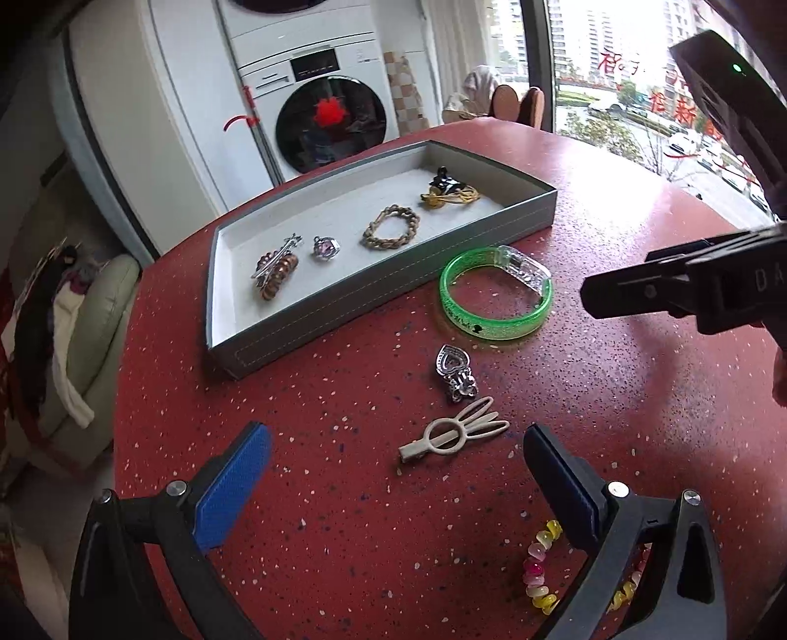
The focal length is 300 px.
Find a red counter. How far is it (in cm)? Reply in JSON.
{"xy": [345, 566], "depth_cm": 11.0}
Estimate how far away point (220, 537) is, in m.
0.062
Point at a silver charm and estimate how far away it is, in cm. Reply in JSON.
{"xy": [455, 372], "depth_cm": 15.8}
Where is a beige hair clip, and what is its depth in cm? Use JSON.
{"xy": [453, 436], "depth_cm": 13.9}
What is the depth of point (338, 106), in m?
0.989
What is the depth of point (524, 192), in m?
0.245
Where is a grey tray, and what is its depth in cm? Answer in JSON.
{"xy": [373, 283], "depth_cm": 18.8}
